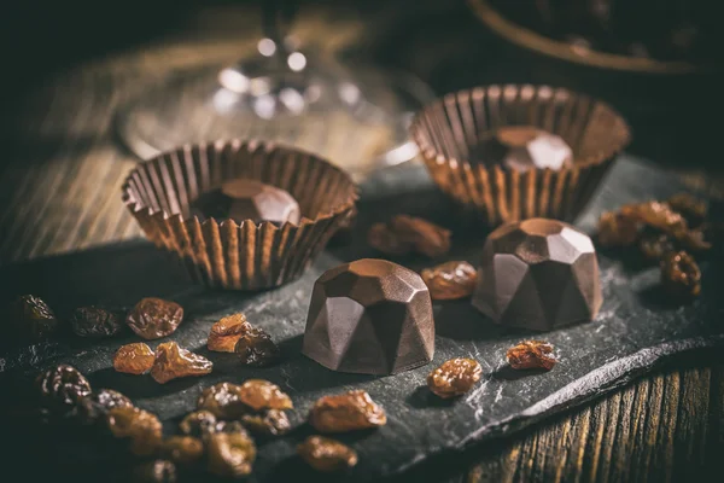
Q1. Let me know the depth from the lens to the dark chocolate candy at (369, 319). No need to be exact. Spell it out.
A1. thirty-one centimetres

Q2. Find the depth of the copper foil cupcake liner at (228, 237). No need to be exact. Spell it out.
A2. thirty-three centimetres

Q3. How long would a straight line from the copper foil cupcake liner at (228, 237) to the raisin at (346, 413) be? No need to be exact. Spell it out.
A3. six centimetres

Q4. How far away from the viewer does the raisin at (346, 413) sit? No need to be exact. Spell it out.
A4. thirty centimetres

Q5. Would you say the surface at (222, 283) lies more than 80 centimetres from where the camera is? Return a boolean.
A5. false

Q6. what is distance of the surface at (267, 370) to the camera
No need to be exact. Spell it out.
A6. thirty-one centimetres

